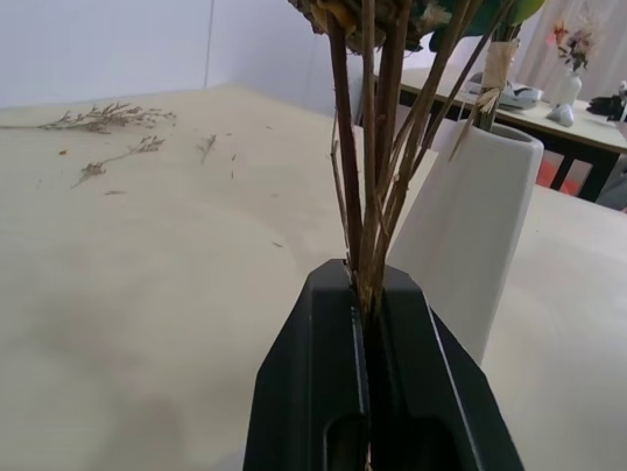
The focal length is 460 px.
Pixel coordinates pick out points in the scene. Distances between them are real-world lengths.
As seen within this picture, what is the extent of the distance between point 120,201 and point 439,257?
287 mm

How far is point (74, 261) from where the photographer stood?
31.0 centimetres

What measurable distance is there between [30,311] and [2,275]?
0.043 metres

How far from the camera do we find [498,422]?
6.0 cm

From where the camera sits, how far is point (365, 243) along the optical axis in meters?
0.078

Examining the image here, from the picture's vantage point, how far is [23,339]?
0.244 meters

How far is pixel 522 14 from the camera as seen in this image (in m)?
0.195

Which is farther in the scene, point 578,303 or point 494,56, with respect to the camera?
point 578,303

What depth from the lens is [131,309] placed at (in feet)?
0.914

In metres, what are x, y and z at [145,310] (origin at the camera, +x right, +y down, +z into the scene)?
(-0.103, 0.046, 0.280)

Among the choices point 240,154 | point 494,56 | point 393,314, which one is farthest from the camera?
point 240,154

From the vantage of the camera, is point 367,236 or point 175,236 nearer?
point 367,236

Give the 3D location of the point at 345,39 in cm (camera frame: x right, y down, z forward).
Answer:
(0.6, -3.7, 8.7)

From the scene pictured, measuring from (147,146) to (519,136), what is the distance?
0.415 meters

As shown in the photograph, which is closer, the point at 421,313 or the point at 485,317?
the point at 421,313

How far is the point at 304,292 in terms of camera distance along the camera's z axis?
76mm

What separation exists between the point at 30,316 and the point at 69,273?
44mm

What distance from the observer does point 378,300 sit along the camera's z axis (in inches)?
2.93

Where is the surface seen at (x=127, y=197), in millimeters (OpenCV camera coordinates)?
(-162, -33, 403)

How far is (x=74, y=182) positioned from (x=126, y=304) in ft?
0.614

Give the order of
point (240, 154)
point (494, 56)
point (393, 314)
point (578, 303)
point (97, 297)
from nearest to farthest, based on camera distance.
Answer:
1. point (393, 314)
2. point (494, 56)
3. point (97, 297)
4. point (578, 303)
5. point (240, 154)

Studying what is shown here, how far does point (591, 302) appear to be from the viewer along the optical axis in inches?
15.69

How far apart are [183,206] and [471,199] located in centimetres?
27.0
